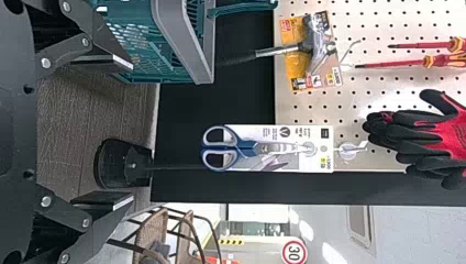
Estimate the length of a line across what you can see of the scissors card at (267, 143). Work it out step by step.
Actual size ≈ 7.9 cm
Endpoints: (267, 170), (268, 125)
Apparent size = √((268 − 267)² + (170 − 125)²) = 45 px
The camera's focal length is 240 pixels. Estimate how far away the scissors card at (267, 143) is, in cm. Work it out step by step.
Depth = focal length × actual size / apparent size = 240 × 7.9 / 45 = 42.1 cm
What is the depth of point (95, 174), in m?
0.432
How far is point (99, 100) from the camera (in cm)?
44.6
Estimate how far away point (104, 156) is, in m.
0.441
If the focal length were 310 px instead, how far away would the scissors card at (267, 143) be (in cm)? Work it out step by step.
Depth = focal length × actual size / apparent size = 310 × 7.9 / 45 = 54.4 cm
